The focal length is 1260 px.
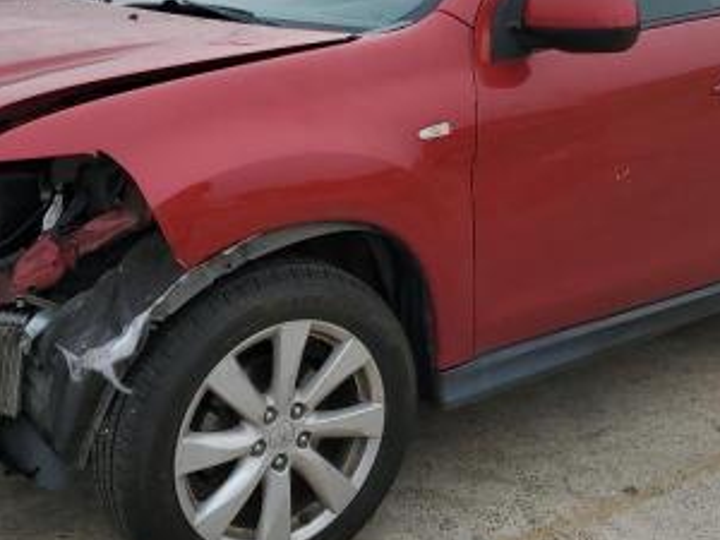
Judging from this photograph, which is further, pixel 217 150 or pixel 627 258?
pixel 627 258

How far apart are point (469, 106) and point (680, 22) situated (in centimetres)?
89

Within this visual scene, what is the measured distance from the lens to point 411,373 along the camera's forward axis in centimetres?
310

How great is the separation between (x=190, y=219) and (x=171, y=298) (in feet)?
0.59

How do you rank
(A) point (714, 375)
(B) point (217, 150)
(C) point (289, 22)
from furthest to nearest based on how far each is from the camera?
1. (A) point (714, 375)
2. (C) point (289, 22)
3. (B) point (217, 150)

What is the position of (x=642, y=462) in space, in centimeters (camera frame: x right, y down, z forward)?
(82, 55, 370)

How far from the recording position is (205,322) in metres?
2.71

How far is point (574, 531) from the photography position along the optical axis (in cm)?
331

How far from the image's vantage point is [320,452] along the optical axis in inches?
122

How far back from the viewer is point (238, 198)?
2692 mm

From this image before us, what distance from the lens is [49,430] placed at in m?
2.74

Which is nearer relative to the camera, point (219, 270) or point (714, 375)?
point (219, 270)

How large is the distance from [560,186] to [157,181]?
3.80ft

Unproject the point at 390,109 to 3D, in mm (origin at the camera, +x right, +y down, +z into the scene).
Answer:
(71, -378, 2951)

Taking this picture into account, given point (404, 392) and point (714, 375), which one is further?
point (714, 375)

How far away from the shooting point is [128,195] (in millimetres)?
2776

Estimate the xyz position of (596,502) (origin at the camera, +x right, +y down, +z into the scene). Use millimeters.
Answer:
(640, 627, 3463)

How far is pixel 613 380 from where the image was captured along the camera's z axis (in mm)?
4260

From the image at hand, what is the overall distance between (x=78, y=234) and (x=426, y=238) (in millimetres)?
824

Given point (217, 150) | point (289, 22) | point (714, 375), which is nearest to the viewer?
point (217, 150)

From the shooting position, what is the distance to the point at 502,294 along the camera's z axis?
10.7 ft

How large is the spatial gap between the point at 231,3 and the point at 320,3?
0.28 meters

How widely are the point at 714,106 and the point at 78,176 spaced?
184 cm
